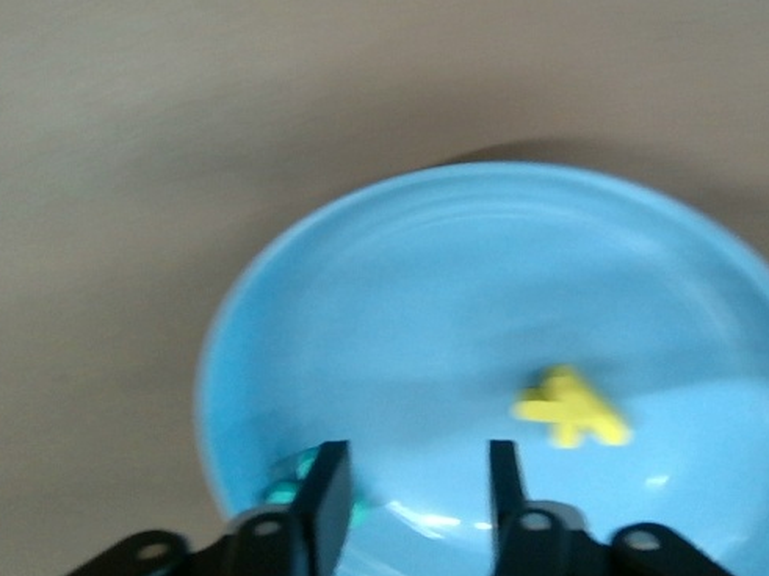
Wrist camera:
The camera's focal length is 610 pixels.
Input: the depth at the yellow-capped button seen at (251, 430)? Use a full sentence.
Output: The camera can't see the yellow-capped button from here.
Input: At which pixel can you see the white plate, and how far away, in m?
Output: I don't see the white plate anywhere in the frame.
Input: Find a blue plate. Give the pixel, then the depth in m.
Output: (423, 270), 0.189 m
